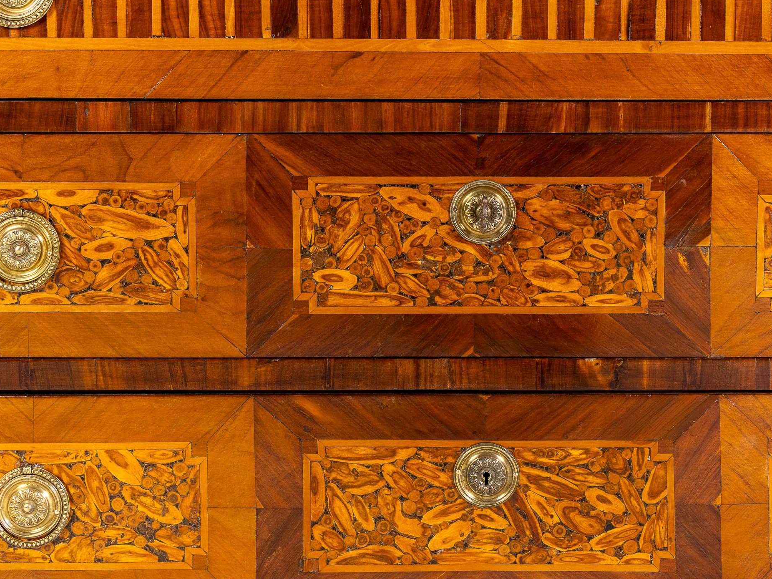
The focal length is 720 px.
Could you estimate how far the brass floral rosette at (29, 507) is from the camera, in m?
Roughly 0.543 m
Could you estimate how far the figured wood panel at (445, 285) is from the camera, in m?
Roughly 0.545 m
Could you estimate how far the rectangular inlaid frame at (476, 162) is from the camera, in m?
Roughly 0.545 m
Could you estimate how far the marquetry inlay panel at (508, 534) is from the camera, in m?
Roughly 0.551 m
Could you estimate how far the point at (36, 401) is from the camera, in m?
Roughly 0.548 m
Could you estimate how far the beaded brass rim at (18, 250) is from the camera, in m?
Roughly 0.534 m
